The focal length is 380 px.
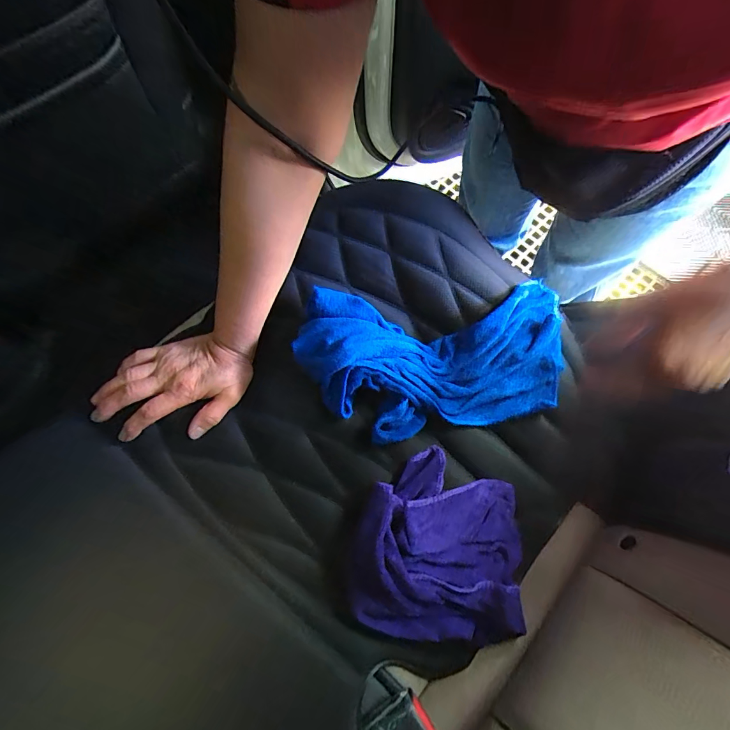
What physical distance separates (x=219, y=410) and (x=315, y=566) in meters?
0.195

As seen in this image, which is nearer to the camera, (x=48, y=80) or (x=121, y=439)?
(x=121, y=439)

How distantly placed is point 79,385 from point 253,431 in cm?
16.8

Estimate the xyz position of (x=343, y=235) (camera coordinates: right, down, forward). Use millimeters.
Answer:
(-26, -158, 460)

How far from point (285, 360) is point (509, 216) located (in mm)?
560

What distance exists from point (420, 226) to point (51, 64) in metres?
0.579

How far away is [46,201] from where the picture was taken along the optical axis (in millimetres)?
406

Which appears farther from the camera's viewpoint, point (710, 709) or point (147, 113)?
point (147, 113)

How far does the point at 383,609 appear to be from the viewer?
1.207ft

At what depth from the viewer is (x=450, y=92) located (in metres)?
0.735

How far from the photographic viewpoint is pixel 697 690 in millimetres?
268

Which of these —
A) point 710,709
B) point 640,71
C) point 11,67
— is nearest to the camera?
point 640,71

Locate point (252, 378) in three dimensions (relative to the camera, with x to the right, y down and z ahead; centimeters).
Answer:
(-12.7, 1.6, 42.7)

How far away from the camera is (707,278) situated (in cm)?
27.0

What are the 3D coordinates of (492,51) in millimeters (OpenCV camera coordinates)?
(83, -204, 246)

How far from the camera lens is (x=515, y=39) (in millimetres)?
231

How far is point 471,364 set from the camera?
44.3 centimetres

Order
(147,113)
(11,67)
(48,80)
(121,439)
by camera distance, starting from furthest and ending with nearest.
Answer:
(147,113) > (48,80) > (11,67) > (121,439)

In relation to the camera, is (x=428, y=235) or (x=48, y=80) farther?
(x=48, y=80)

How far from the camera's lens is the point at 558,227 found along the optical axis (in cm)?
67.6

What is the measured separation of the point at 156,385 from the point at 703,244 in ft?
5.480

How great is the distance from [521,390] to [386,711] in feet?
1.159

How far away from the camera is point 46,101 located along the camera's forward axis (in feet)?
1.619
